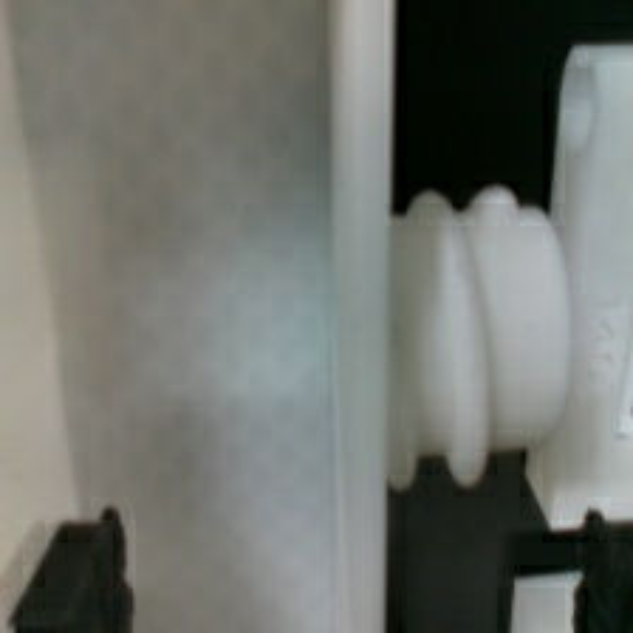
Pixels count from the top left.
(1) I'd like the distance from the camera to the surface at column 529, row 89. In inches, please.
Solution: 3.5
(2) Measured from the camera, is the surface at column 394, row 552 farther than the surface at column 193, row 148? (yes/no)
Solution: Yes.
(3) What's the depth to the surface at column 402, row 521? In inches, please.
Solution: 4.2
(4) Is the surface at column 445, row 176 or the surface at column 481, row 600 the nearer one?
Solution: surface at column 445, row 176
